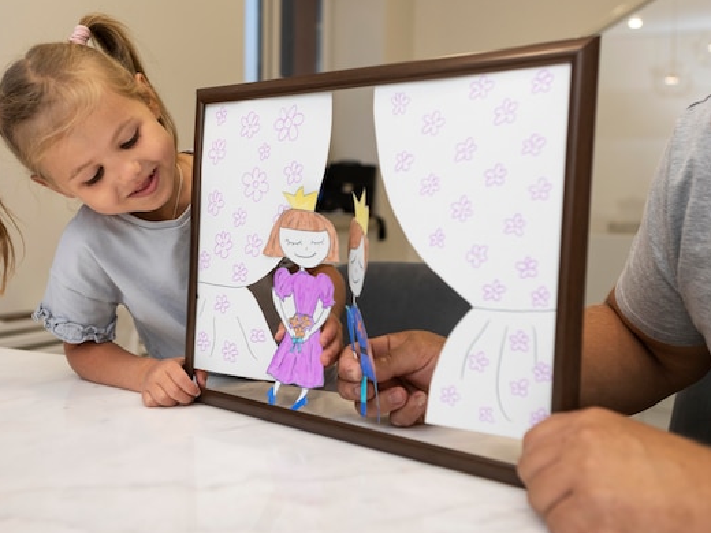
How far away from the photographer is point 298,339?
2.11 ft

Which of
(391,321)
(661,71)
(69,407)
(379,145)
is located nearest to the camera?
(379,145)

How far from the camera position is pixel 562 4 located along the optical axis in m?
3.47

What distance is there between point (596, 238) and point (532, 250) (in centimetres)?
198

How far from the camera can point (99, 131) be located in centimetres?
85

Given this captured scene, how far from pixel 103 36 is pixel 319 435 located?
68cm

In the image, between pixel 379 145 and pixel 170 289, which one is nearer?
pixel 379 145

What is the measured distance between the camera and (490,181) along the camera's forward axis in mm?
519

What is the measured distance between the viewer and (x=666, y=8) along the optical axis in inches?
96.8

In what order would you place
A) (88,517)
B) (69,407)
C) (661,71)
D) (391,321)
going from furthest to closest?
(661,71) → (391,321) → (69,407) → (88,517)

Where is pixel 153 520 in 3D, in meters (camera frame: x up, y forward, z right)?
(-0.17, 0.47, -0.13)

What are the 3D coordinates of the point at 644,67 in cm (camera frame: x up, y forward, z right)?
(68, 255, 99)

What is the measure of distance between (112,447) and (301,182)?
277mm

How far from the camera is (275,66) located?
10.3 feet

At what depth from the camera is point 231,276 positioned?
2.29ft

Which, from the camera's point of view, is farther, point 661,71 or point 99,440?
point 661,71

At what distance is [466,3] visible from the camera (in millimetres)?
3661

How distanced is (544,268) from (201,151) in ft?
1.26

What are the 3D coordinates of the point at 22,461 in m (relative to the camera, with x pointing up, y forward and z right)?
(-0.16, 0.58, -0.27)

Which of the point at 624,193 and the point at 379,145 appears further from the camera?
the point at 624,193

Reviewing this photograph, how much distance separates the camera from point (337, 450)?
1.94 ft

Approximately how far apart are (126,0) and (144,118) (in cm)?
122

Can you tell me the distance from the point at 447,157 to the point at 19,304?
4.63 feet
